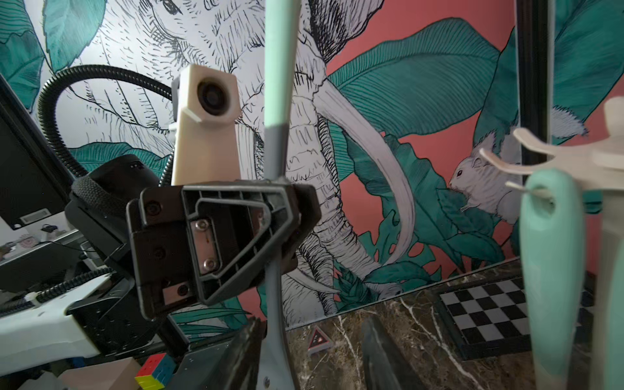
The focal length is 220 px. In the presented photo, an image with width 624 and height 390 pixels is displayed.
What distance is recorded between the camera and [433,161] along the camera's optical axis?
0.501 metres

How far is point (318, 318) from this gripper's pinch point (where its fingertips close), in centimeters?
61.0

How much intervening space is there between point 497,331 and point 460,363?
8.4 centimetres

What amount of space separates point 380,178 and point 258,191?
0.456m

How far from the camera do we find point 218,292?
11.2cm

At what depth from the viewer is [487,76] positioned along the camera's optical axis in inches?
17.76

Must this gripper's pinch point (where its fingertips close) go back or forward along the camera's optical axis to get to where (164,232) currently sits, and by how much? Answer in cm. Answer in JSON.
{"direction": "forward", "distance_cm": 3.0}

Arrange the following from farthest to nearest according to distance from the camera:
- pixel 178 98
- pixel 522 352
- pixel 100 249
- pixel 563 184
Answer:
pixel 522 352
pixel 100 249
pixel 178 98
pixel 563 184

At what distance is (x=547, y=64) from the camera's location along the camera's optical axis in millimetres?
419

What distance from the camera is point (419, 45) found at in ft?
1.409

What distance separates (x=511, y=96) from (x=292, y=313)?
0.722m

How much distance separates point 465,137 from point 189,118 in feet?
1.820

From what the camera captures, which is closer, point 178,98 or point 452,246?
point 178,98

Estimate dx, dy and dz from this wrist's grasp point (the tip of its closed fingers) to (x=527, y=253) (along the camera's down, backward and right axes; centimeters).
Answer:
(-2.9, -0.2, 9.7)

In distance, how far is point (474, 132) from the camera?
0.485 m

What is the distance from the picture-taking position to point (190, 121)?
0.144 m

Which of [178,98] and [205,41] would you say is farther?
[205,41]

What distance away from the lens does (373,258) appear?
57.6 centimetres

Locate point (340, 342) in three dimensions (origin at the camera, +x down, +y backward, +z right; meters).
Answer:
(0.305, -0.505, 0.073)

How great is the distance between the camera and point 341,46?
0.424 metres

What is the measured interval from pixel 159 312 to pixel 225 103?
5.03 inches

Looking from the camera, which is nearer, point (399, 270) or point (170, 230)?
point (170, 230)

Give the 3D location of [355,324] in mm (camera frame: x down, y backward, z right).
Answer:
(279, -528, 113)

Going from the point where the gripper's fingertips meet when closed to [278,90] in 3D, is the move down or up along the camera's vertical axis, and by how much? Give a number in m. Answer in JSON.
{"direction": "up", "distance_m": 0.092}

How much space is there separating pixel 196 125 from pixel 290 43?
3.68 inches

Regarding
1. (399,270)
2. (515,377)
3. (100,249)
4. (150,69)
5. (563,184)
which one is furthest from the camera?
(399,270)

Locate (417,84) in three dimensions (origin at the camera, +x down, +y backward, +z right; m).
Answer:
(-0.223, -0.451, 0.224)
